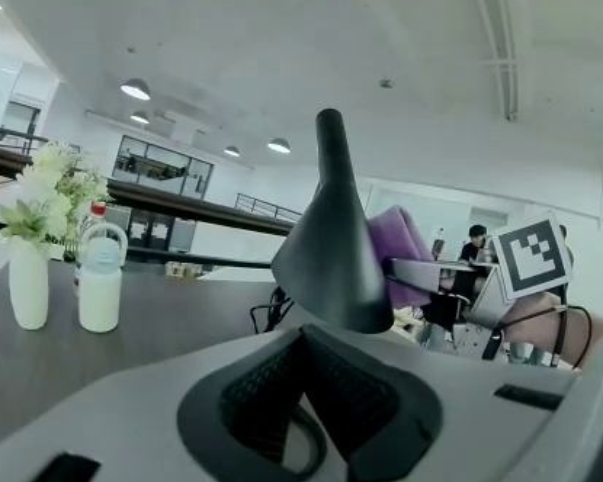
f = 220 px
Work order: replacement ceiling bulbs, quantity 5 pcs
Could you estimate how far pixel <454, 143> is from the camera? Answer in a sentence. Answer: It's 2.93 m away.
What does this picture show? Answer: A tilted view from a gripper of a black cone-shaped object in a bright indoor space, with flowers and a bottle on a table to the left.
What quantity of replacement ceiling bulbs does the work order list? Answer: 5 pcs
Which is further into the scene, the lamp at <333, 246> or pixel <414, 154>? Answer in a sentence. Answer: It's pixel <414, 154>.
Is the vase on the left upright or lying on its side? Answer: Upright
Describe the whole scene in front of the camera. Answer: A dark gripper is in the foreground, with a black cone-shaped object just beyond it and a purple item held by a metal device with a black-and-white square marker. On the left, a dark table holds a white vase of pale flowers and a bottle. Behind them is a large white room with hanging lights, windows and a person in the background.
